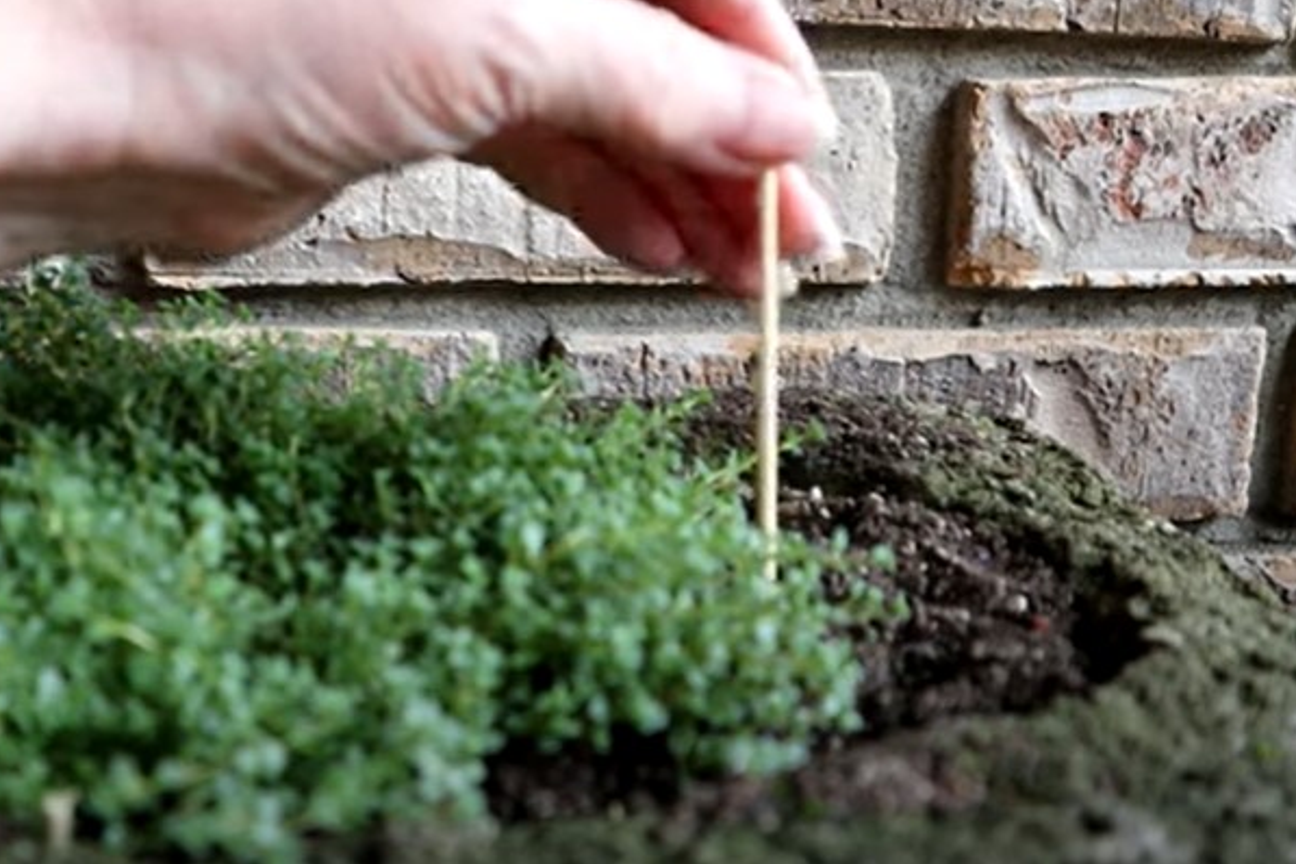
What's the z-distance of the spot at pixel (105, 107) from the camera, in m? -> 0.504m
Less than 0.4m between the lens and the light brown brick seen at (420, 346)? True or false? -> false
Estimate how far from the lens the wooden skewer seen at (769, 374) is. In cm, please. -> 55.1cm
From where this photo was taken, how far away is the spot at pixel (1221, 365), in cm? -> 78.6cm
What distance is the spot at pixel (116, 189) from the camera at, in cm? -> 52.6cm
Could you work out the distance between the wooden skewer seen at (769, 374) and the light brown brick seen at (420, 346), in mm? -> 211mm
